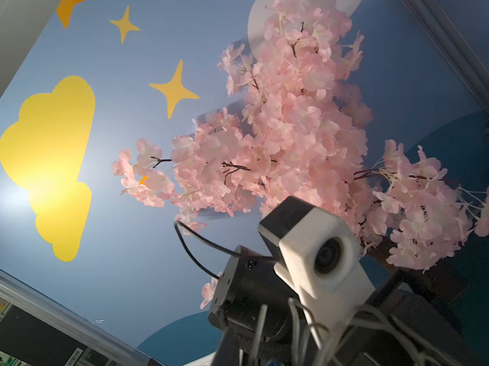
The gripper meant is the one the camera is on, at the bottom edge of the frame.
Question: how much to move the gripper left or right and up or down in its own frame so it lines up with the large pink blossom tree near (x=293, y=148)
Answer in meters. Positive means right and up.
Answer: 0.042, -0.032

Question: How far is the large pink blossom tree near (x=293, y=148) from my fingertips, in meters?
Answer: 0.285

